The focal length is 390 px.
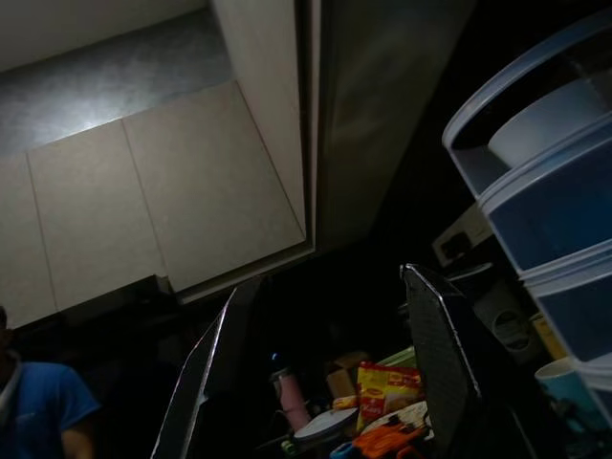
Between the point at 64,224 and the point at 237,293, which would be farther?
the point at 64,224

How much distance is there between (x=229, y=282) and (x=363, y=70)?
79.2 cm

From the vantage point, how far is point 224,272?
1.113 m

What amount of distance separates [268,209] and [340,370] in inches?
19.51

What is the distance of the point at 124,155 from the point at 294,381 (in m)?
0.899

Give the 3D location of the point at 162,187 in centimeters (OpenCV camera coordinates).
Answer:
(-45.5, -11.7, 121.6)

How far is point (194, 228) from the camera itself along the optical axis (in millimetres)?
1157

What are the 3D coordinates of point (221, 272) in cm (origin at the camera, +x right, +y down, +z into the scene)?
(-24.5, 13.5, 111.3)

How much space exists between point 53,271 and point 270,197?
677 millimetres

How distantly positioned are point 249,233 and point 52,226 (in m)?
0.621

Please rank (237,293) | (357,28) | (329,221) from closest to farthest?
(237,293) < (357,28) < (329,221)

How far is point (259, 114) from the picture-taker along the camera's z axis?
1069mm

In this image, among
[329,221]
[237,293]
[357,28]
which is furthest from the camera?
[329,221]

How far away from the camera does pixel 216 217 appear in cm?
116.3

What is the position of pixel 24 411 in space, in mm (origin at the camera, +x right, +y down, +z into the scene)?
(-693, 457, 949)

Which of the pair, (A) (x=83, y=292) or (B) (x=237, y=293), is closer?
(B) (x=237, y=293)

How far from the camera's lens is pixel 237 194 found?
1184 millimetres

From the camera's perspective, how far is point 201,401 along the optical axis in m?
0.064

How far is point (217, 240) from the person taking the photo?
3.745 feet

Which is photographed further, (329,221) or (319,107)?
(329,221)

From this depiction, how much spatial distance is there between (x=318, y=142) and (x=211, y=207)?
65.0 centimetres

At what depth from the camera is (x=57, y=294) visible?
1113 mm

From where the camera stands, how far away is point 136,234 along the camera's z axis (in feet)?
3.816
